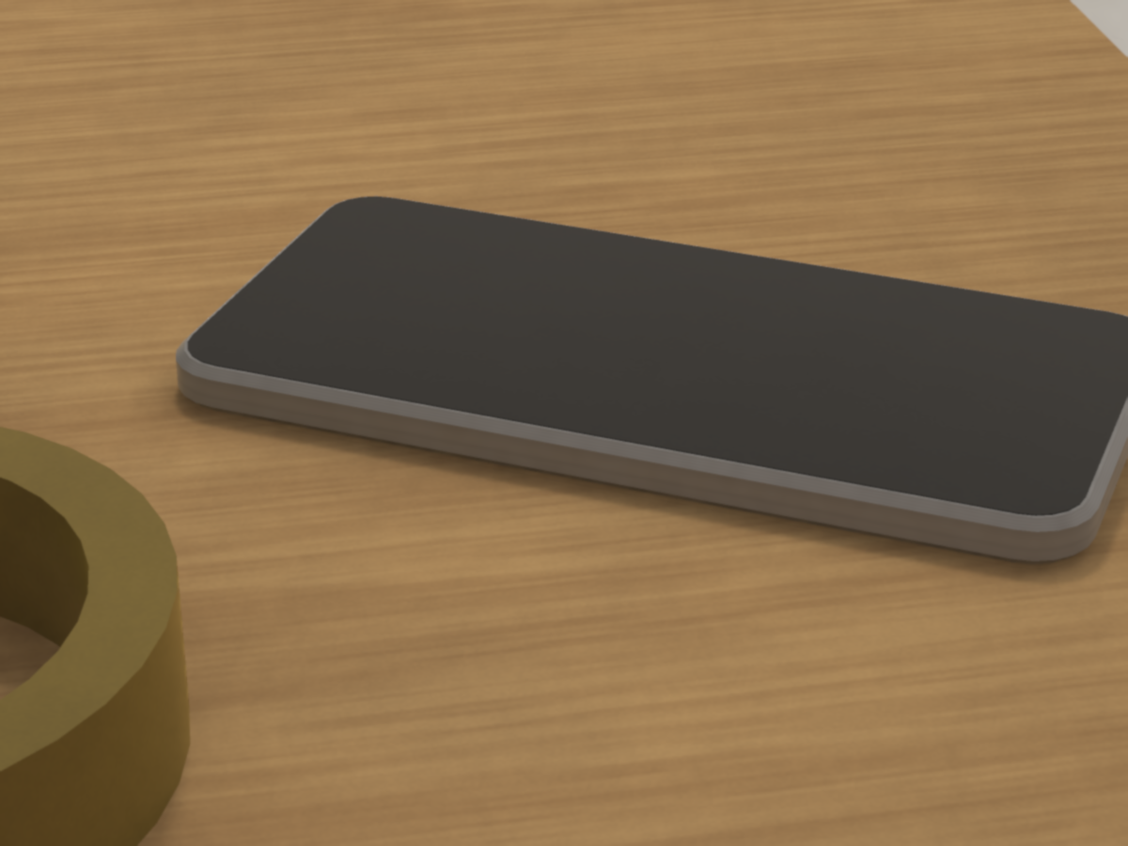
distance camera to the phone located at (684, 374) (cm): 43.2
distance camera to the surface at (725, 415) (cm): 42.0
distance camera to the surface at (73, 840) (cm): 32.8
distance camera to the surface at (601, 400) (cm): 42.5
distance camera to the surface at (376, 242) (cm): 47.5
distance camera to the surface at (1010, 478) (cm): 40.3
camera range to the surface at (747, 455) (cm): 41.0
